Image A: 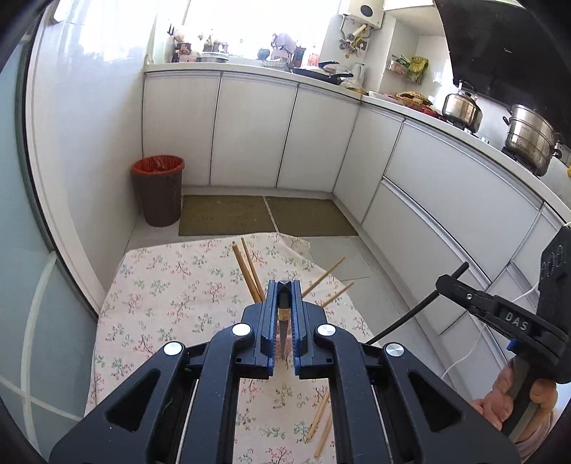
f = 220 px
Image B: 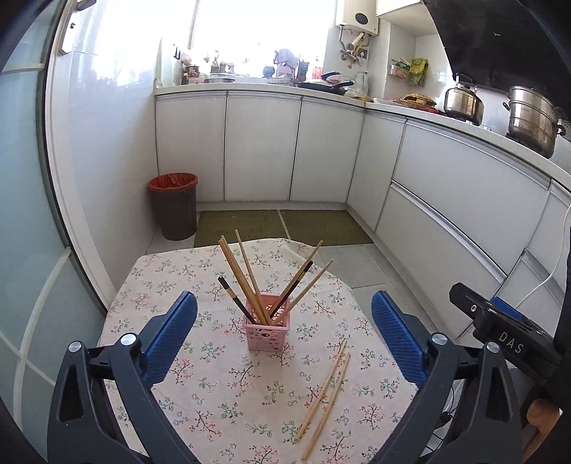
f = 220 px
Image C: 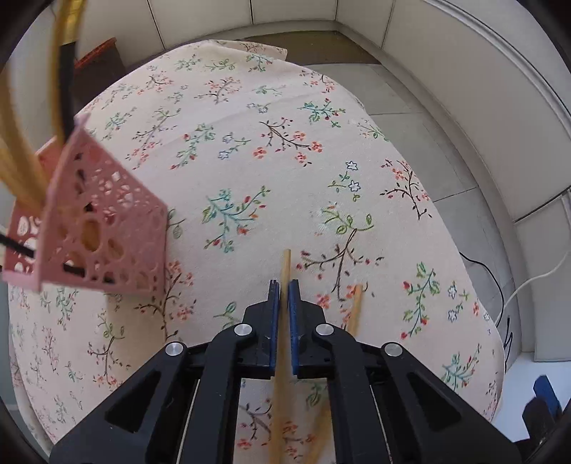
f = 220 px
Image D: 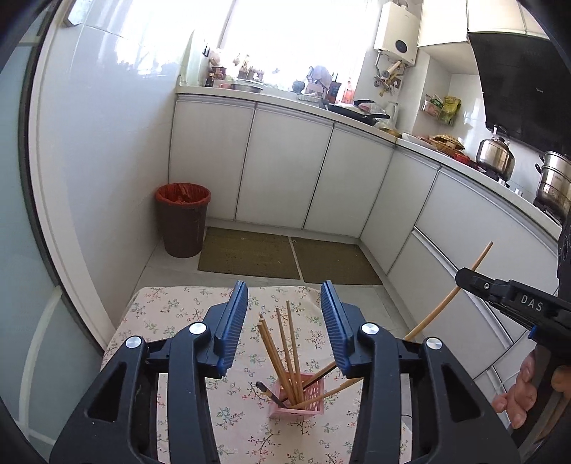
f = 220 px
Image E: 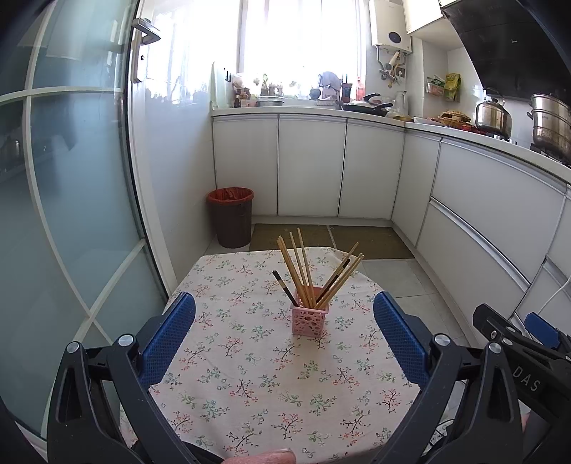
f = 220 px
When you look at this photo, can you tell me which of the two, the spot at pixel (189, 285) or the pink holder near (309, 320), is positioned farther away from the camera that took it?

spot at pixel (189, 285)

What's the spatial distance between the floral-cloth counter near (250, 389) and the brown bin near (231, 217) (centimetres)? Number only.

93.2

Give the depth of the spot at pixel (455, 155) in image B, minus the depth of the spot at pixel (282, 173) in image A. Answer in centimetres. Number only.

-71.3

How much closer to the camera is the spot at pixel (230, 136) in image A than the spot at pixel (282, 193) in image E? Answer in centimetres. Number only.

32.7

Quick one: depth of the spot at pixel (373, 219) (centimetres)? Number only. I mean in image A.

110.6

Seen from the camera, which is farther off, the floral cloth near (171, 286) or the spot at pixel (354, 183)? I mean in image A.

spot at pixel (354, 183)

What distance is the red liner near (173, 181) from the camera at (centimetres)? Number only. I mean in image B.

108.0

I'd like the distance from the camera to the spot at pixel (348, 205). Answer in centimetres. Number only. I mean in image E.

143.3

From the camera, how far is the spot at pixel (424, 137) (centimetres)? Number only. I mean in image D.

128.7

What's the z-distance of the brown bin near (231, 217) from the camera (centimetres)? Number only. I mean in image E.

116.2

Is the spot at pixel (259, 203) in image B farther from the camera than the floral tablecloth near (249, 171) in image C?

Yes

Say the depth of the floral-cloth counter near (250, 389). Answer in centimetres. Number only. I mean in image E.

34.7

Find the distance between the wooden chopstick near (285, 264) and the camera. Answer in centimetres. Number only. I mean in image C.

14.0

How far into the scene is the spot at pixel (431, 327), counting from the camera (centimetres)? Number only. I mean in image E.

73.8

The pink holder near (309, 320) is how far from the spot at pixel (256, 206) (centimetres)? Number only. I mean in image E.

109.0

